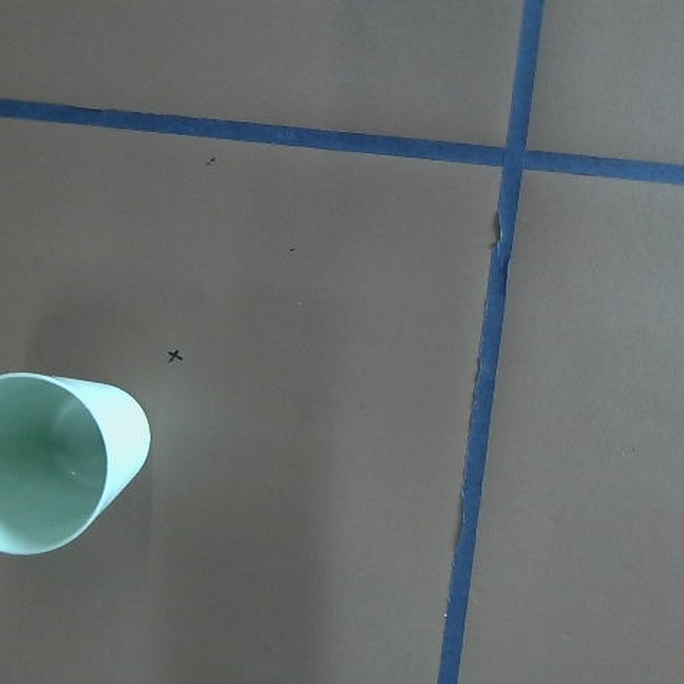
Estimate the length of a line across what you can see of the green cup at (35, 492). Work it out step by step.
True span ≈ 8.6 cm
Endpoints: (26, 554), (52, 378)
Apparent span = √((52 − 26)² + (554 − 378)²) = 178 px
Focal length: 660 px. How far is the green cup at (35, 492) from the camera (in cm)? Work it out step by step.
Depth = focal length × true span / apparent span = 660 × 8.6 / 178 = 31.9 cm
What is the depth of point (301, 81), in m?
0.35
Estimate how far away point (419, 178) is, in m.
0.35
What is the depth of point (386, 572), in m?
0.35
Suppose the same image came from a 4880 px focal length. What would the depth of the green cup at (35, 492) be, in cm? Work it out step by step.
Depth = focal length × true span / apparent span = 4880 × 8.6 / 178 = 235.8 cm
